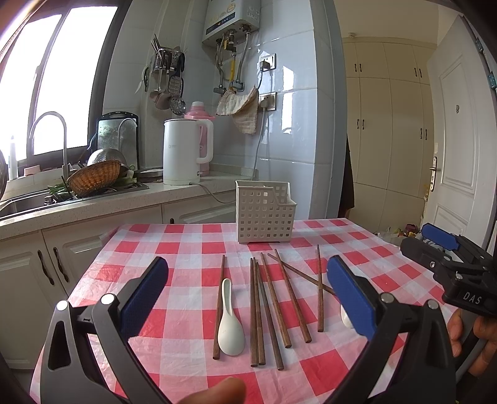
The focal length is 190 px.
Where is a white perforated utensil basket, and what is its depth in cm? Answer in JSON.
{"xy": [266, 208], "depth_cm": 45.4}
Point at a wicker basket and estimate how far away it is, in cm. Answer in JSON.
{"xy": [99, 176], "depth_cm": 46.1}
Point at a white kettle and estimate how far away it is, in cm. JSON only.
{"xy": [183, 160], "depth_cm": 65.9}
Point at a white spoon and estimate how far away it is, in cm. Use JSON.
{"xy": [230, 334], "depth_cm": 19.8}
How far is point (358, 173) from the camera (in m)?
2.096
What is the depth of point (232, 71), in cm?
79.7
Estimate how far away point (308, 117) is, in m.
0.658
